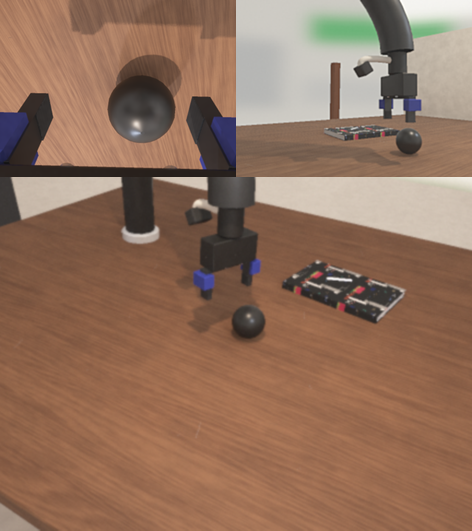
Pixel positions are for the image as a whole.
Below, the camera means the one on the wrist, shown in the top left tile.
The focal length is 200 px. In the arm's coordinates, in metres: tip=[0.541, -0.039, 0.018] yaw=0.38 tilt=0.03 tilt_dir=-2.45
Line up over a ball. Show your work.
Ball: at (141, 109)
Spot straight below the gripper: (123, 52)
Gap right in the image ≈ 0.015 m
Gap up in the image ≈ -0.021 m
Image right, in the arm's axes = (cos(yaw), sin(yaw)) = (cos(0.38), sin(0.38)) = (0.929, 0.371)
Image up, in the arm's axes = (-sin(yaw), cos(yaw)) = (-0.371, 0.929)
Move = gap right × image right + gap up × image up = 0.015 × (0.929, 0.371) + (-0.021) × (-0.371, 0.929) = (0.022, -0.014) m
New position = tip + move = (0.541, -0.039) + (0.022, -0.014) = (0.563, -0.053) m
Distance to move = √(0.022² + (-0.014)²) = 0.026 m
Lined up before moving (within 0.02 m)? 0.026 ≥ 0.02, so no
